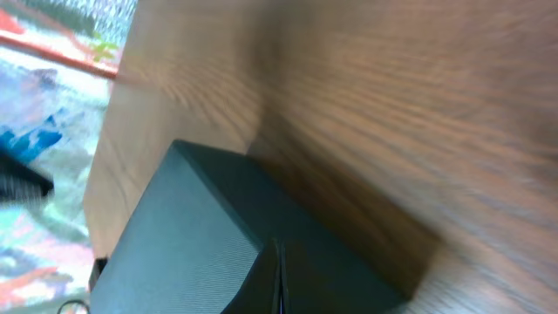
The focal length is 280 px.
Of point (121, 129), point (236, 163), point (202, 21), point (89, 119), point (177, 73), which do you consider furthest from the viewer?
point (89, 119)

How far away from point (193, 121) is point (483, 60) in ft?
1.115

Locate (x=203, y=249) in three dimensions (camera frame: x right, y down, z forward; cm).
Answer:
(-4.7, 6.1, 18.3)

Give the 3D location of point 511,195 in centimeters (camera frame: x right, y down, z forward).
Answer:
(11.9, 2.0, 14.2)

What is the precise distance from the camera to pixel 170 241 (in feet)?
0.690

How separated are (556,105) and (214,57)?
0.347 m

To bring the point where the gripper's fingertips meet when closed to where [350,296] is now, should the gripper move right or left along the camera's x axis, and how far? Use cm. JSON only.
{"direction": "right", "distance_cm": 4.0}

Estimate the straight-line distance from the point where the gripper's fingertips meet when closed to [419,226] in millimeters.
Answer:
116

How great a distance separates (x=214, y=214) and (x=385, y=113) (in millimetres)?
135

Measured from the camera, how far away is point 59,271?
946mm

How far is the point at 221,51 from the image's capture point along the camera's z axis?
37.1 cm

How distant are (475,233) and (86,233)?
1.109 m

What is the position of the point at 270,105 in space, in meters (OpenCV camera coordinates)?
(-0.006, -0.050, 0.286)

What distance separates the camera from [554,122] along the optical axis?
0.442 ft

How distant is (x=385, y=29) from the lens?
206mm

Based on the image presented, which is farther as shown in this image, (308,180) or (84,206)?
(84,206)

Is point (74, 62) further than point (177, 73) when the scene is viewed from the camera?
Yes

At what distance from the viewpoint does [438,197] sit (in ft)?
0.544

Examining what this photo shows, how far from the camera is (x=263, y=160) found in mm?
282

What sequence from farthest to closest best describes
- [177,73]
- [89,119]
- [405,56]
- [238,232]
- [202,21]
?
[89,119], [177,73], [202,21], [405,56], [238,232]

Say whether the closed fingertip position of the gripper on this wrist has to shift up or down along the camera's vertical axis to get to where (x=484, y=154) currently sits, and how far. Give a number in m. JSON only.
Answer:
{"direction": "up", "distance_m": 0.035}

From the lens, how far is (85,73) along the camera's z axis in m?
0.786

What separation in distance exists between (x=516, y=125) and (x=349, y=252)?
0.405 feet

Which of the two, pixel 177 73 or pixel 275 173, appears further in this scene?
pixel 177 73

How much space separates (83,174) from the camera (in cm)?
87.1

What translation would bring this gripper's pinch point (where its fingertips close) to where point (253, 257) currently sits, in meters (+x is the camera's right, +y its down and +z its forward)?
(-0.012, 0.021, 0.059)

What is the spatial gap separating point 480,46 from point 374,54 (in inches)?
2.65
